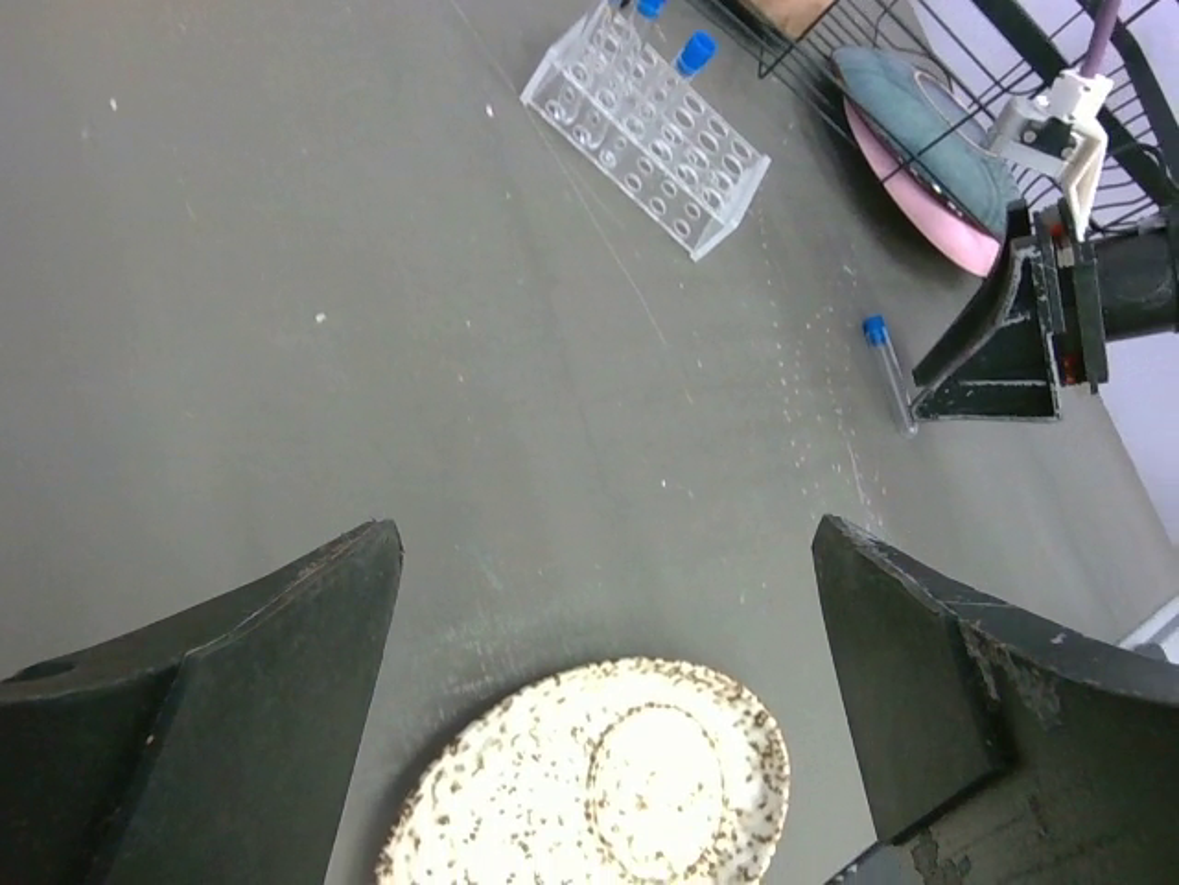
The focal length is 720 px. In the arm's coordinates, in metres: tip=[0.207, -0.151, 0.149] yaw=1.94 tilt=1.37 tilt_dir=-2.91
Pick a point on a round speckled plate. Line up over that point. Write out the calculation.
Round speckled plate: at (632, 769)
Going straight down, the gripper lands at: (401, 642)
Gap right in the picture ~ 0.096 m
Gap up in the picture ~ -0.039 m
Picture right, in the arm's axes = (cos(yaw), sin(yaw)) = (cos(1.94), sin(1.94)) = (-0.361, 0.933)
Picture up, in the arm's axes = (-sin(yaw), cos(yaw)) = (-0.933, -0.361)
Move = gap right * picture right + gap up * picture up = 0.096 * (-0.361, 0.933) + (-0.039) * (-0.933, -0.361) = (0.002, 0.104) m
New position = tip + move = (0.207, -0.151) + (0.002, 0.104) = (0.209, -0.047) m
Distance to move = sqrt(0.002**2 + 0.104**2) = 0.104 m
Lined up before moving (within 0.02 m)? 0.104 >= 0.02, so no
